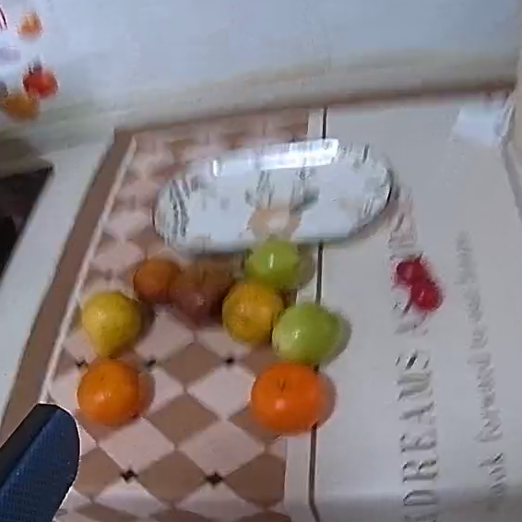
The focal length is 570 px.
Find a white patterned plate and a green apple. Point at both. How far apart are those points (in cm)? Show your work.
White patterned plate: at (315, 191), depth ~ 66.2 cm
Green apple: at (310, 333), depth ~ 48.4 cm
Difference in the image plane ~ 13.8 cm
Depth difference = 66.2 - 48.4 = 17.8 cm
Distance = sqrt(difference in the image plane**2 + depth difference**2) = sqrt(13.8**2 + 17.8**2) = 22.5 cm
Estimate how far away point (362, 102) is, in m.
0.783
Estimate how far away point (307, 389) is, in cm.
45.9
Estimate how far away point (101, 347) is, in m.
0.534
